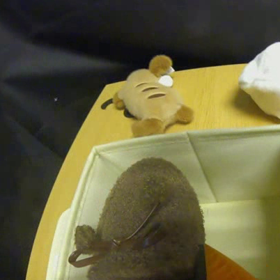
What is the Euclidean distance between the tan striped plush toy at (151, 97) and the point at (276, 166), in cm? 28.1 cm
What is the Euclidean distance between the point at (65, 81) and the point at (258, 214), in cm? 72.8 cm
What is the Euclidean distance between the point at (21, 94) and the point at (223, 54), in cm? 68.5 cm
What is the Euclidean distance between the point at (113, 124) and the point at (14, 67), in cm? 48.5 cm
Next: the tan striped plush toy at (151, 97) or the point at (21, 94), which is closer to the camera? the tan striped plush toy at (151, 97)
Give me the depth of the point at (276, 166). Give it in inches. 7.8 in
